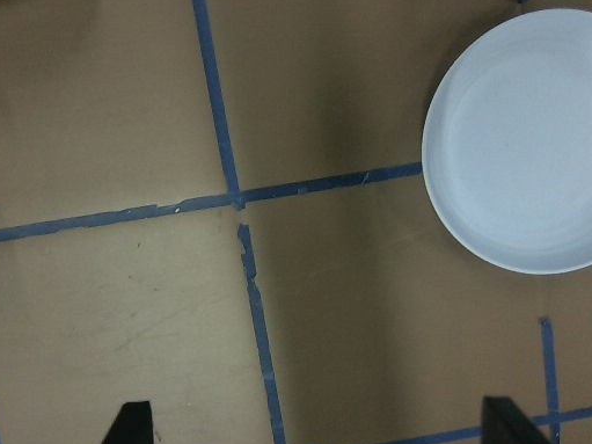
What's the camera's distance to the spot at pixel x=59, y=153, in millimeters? 413 mm.
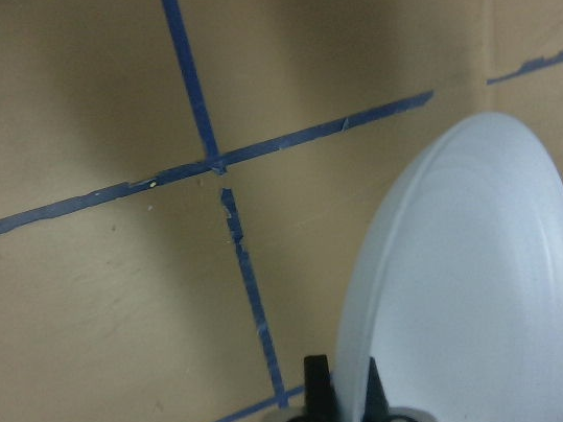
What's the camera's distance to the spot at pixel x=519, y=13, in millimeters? 386 mm.
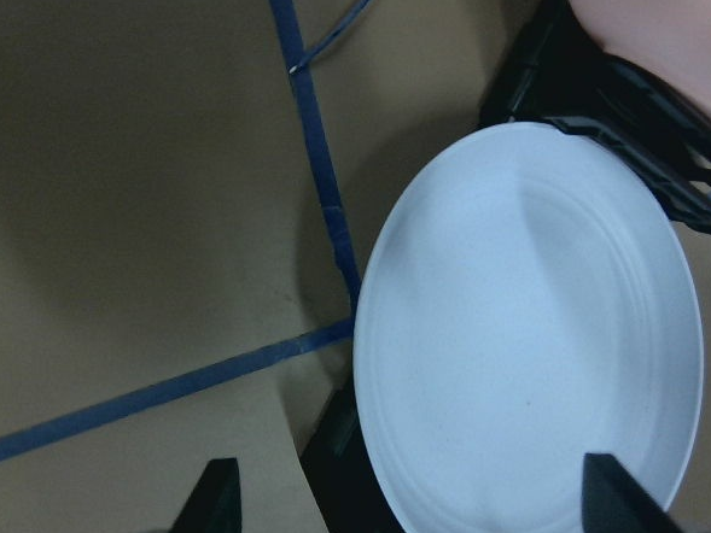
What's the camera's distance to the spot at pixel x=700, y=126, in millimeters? 223 mm.
